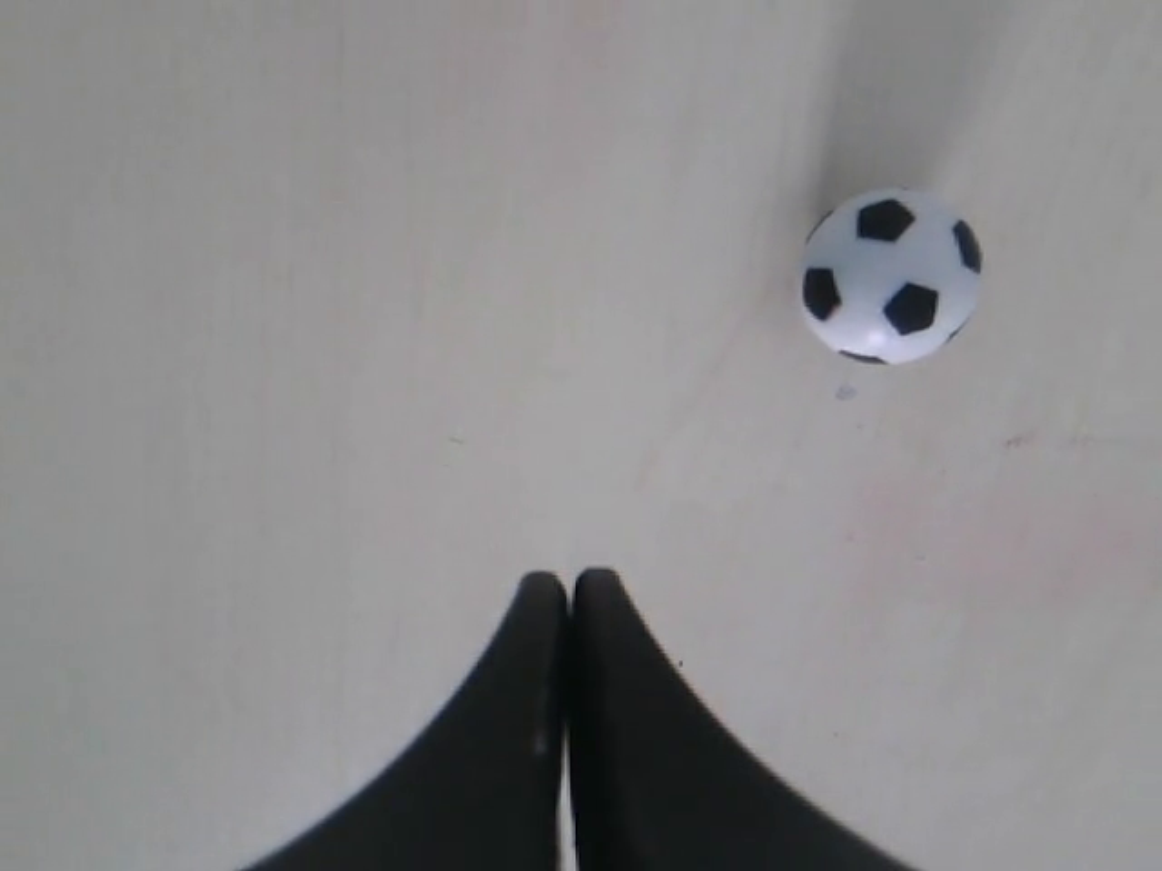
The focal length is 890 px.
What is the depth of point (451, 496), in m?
0.215
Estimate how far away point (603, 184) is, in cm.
18.8
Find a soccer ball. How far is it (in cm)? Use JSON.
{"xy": [888, 280], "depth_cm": 16.9}
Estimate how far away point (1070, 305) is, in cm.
21.8
